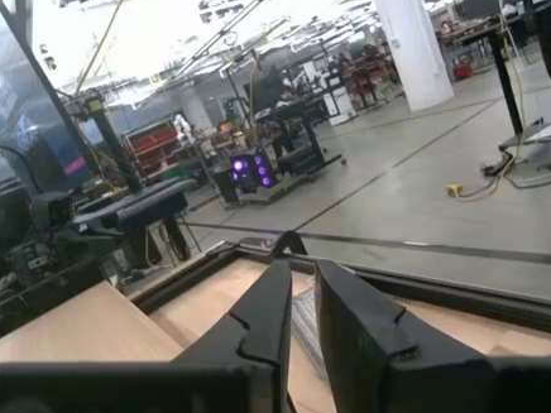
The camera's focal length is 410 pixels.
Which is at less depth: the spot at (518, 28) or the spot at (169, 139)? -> the spot at (518, 28)
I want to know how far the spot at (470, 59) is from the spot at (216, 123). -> 3.53 m
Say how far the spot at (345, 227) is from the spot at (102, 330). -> 2.79 m
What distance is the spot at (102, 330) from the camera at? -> 0.34 m
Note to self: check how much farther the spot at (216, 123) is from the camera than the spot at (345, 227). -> 2.31 m
